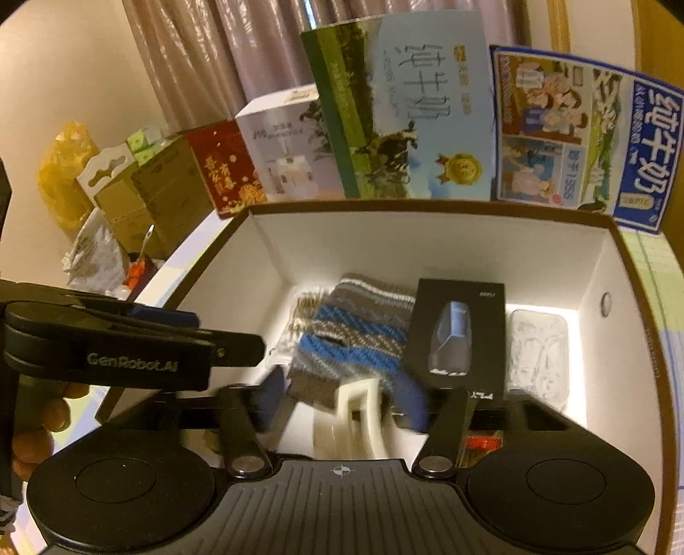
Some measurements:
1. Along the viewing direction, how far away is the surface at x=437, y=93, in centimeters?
Approx. 29.1 centimeters
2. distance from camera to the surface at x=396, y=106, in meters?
Approx. 0.318 meters
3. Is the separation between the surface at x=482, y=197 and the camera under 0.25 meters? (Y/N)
N
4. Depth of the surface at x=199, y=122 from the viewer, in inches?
Approx. 57.8 inches
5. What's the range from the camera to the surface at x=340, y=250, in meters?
Approx. 0.311 meters
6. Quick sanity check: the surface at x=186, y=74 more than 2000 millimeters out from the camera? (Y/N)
N
